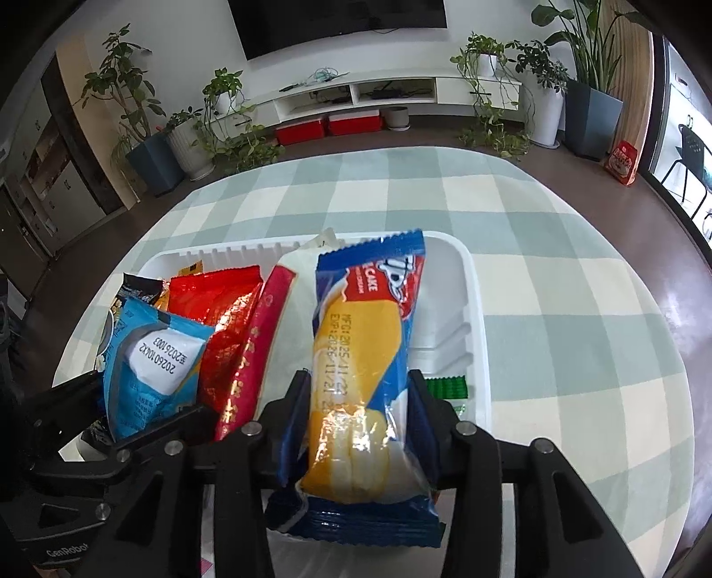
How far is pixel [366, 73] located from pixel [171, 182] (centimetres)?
~170.7 cm

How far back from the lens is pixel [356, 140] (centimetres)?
~147.2 cm

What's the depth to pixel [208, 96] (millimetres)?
~1226 mm

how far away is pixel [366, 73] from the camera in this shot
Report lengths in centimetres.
~125.3 cm

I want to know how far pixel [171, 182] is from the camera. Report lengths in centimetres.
~169.6 cm

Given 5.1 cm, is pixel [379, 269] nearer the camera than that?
no

